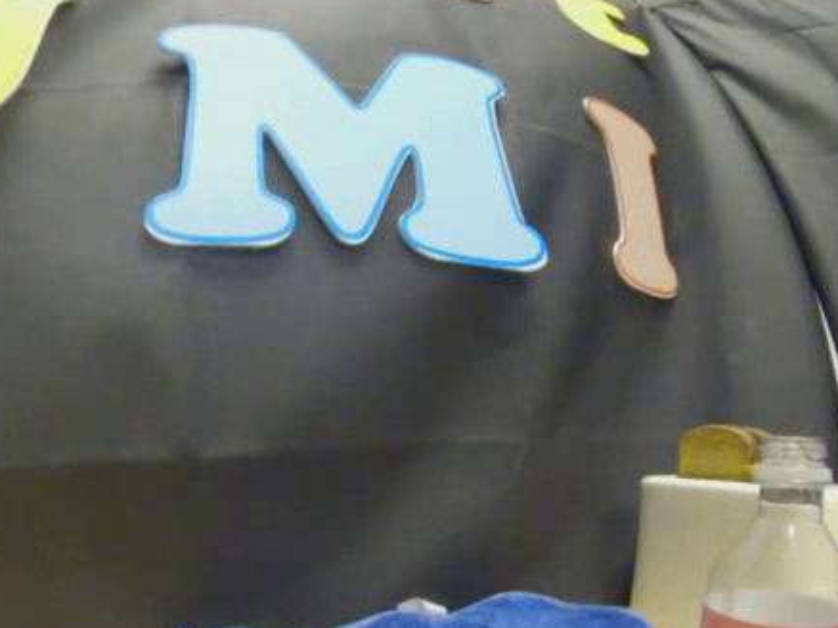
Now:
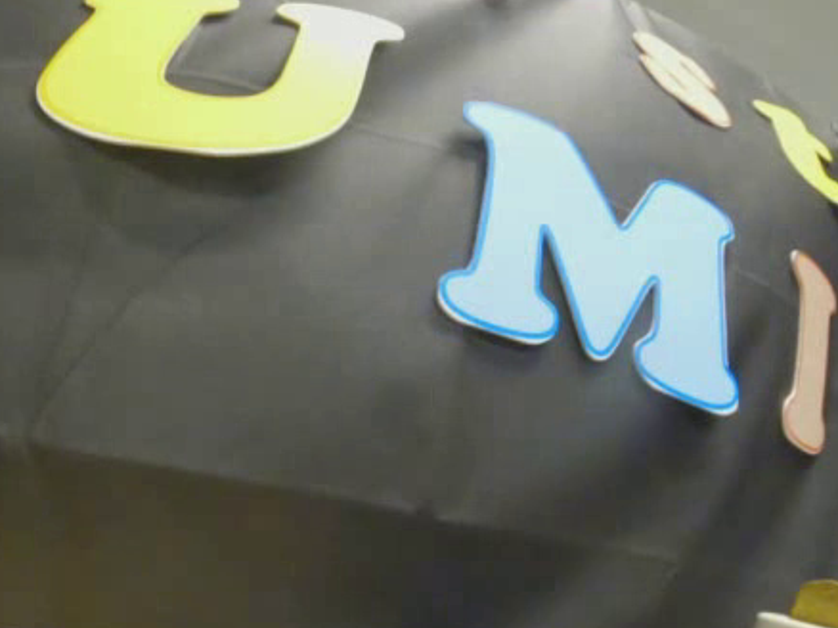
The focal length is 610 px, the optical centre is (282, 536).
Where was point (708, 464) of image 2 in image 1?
[532, 327]
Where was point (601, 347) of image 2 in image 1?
[356, 230]
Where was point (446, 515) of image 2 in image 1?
[214, 453]
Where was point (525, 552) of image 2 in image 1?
[323, 472]
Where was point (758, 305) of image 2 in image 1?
[551, 154]
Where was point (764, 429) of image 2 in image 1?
[594, 279]
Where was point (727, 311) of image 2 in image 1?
[513, 164]
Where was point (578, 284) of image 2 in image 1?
[314, 172]
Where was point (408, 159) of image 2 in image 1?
[105, 104]
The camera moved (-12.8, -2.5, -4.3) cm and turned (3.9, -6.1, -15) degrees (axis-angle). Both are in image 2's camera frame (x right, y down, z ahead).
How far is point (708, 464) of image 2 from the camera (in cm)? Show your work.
Same point in image 1: (532, 327)
Lens distortion: too large to triangulate
Depth ≈ 55.7 cm
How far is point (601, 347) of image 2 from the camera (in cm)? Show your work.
Same point in image 1: (356, 230)
Lens distortion: too large to triangulate
Depth ≈ 52.0 cm
